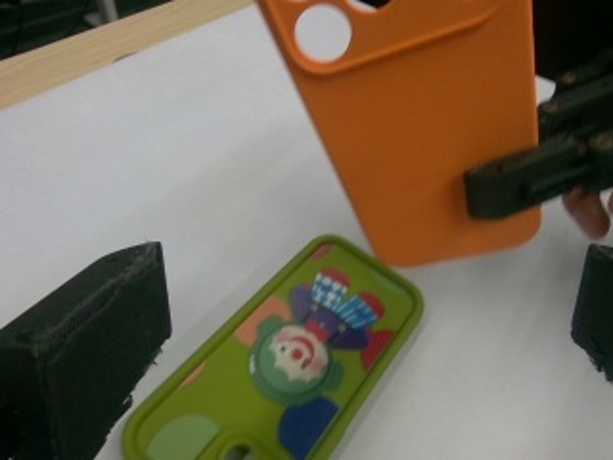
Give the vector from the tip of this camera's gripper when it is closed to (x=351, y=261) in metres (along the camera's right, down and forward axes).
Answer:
(0.009, 0.011, 0.126)

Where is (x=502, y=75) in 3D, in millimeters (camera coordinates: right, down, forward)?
(61, -48, 125)

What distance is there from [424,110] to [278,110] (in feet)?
0.72

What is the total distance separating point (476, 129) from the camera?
13.8cm

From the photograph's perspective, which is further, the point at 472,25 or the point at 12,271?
the point at 12,271

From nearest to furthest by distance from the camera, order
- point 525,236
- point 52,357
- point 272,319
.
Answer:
point 52,357 → point 525,236 → point 272,319

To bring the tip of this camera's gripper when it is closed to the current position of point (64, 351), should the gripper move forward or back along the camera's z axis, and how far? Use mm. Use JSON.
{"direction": "back", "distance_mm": 54}

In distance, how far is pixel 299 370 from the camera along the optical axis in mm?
196

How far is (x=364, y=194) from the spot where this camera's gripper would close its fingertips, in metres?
0.06

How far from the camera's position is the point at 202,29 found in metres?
0.40

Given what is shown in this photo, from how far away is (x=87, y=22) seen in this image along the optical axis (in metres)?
1.71

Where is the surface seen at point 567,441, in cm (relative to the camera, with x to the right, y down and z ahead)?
(12.9, 10.5, 19.5)

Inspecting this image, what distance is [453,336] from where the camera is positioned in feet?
0.74

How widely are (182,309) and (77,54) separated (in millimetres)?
307

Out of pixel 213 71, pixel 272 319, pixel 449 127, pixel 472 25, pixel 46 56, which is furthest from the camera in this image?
pixel 46 56

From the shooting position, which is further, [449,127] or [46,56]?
[46,56]

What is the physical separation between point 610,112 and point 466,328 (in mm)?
129

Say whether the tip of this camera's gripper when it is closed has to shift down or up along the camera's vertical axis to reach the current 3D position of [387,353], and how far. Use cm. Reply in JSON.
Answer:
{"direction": "down", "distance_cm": 5.4}

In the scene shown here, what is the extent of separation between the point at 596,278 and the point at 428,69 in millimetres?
79

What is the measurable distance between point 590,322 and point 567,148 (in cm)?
8.1

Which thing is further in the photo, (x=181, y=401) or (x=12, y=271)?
(x=12, y=271)

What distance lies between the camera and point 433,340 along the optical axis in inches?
8.81

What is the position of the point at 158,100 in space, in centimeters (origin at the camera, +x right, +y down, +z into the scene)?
(-11.5, -10.1, 33.1)

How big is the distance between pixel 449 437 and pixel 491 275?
0.347 ft

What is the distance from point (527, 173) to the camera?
13.9 cm

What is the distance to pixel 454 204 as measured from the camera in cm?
16.2

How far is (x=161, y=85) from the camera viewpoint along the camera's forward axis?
34.4 cm
